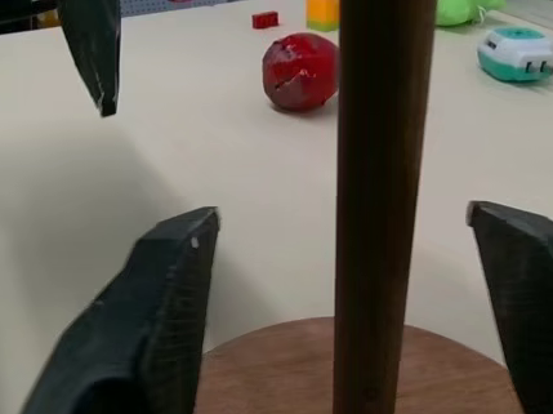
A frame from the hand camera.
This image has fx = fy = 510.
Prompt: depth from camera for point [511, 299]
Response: approx. 8.7 cm

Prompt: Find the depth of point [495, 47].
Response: approx. 40.6 cm

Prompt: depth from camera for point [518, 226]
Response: approx. 8.4 cm

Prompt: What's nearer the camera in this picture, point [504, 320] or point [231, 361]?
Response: point [504, 320]

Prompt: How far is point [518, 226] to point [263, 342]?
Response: approx. 10.9 cm

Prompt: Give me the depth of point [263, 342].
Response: approx. 17.3 cm

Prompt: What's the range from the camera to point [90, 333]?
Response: approx. 6.5 cm

